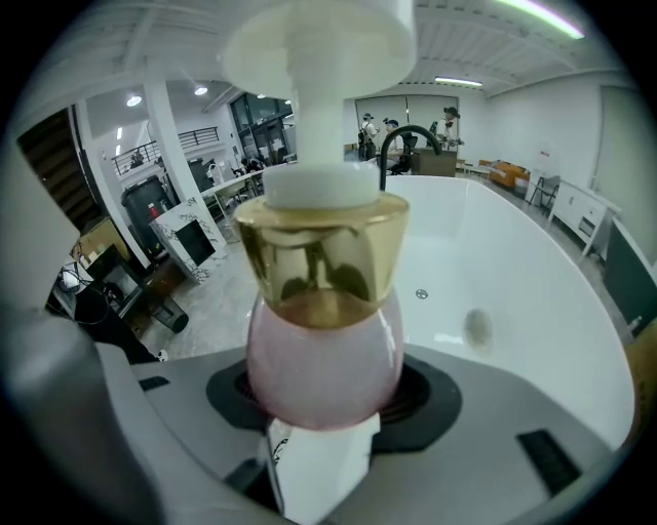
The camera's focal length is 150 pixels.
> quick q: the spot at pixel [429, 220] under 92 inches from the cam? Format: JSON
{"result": true}
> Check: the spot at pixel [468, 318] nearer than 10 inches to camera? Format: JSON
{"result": false}
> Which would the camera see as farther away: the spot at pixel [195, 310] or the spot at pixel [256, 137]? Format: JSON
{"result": "spot at pixel [256, 137]"}
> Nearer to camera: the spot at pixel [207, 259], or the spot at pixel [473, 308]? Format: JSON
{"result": "spot at pixel [473, 308]"}
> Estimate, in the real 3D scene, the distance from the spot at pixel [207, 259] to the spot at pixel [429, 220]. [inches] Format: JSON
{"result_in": 85.3}
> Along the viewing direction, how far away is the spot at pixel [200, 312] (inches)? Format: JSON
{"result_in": 42.3}
